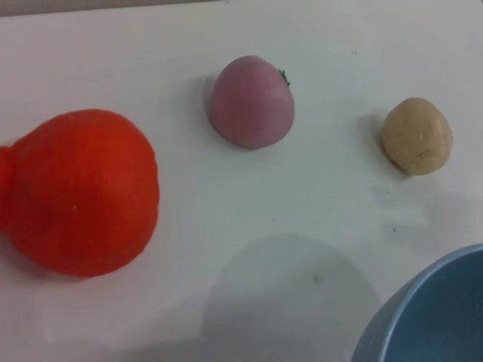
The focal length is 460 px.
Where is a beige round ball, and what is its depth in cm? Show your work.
Location: (416, 136)
Opposite edges: (390, 111), (443, 164)
Size in pixels = √((443 - 390)² + (164 - 111)²) = 75 px
Real size ≈ 6.2 cm
Depth = focal length · real size / size in pixels = 460 · 6.2 / 75 = 38.0 cm
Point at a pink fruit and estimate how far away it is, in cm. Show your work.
Location: (250, 102)
Opposite edges: (225, 66), (274, 143)
Size in pixels = √((274 - 225)² + (143 - 66)²) = 91 px
Real size ≈ 6.4 cm
Depth = focal length · real size / size in pixels = 460 · 6.4 / 91 = 32.4 cm
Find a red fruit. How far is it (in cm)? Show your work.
Location: (79, 192)
Opposite edges: (79, 111), (79, 277)
Size in pixels = 277 - 111 = 166 px
Real size ≈ 8.1 cm
Depth = focal length · real size / size in pixels = 460 · 8.1 / 166 = 22.4 cm
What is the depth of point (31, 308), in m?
0.225
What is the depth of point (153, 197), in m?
0.232
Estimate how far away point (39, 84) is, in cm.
28.3
